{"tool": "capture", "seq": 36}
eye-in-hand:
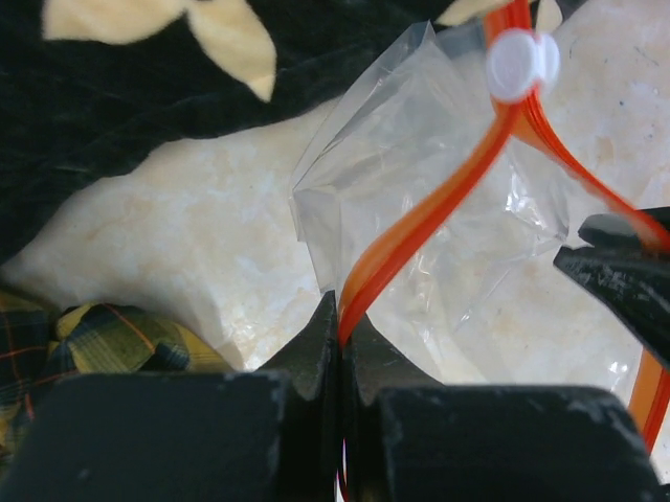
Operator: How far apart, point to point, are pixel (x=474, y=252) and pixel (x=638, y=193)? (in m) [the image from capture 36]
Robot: 0.136
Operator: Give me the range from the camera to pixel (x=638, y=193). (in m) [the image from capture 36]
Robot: 0.323
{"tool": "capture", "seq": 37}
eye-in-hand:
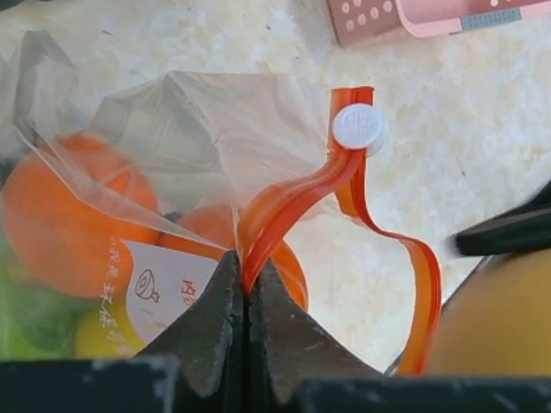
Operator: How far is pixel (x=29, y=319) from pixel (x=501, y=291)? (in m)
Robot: 0.256
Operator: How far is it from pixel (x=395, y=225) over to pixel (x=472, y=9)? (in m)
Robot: 0.248
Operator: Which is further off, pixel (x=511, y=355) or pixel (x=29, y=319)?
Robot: pixel (x=29, y=319)
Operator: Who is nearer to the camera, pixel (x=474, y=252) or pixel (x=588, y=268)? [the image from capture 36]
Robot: pixel (x=588, y=268)
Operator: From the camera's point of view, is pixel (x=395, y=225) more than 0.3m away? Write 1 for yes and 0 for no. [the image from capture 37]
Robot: 1
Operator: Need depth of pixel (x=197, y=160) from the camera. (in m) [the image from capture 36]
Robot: 0.355
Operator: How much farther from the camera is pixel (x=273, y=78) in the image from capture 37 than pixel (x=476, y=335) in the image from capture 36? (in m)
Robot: 0.091
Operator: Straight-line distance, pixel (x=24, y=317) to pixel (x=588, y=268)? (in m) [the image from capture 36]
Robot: 0.390
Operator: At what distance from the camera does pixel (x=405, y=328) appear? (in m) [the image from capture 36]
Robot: 0.348
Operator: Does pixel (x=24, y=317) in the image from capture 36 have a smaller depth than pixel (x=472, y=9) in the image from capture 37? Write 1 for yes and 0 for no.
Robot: 1
